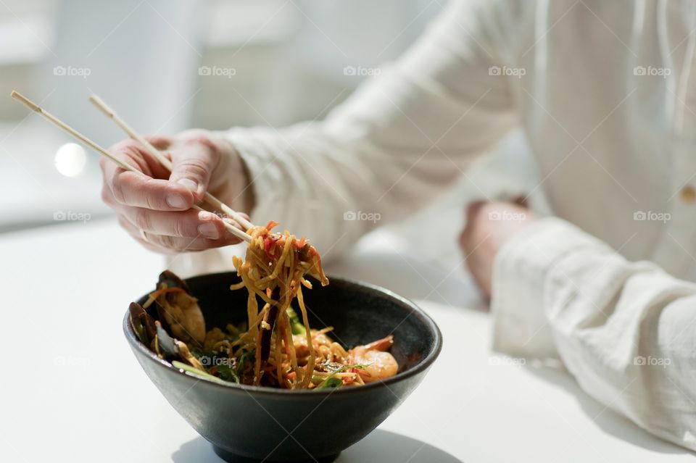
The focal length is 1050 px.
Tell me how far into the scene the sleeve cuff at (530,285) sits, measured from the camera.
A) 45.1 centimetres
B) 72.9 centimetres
B)
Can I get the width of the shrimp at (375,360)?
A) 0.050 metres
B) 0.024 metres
B)
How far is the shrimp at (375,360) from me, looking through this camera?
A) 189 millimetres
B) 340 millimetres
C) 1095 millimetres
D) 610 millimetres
D)
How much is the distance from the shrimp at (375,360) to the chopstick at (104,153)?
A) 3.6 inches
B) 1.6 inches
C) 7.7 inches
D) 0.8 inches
C)
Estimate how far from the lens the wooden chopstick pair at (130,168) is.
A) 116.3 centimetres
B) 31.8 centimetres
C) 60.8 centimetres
C)
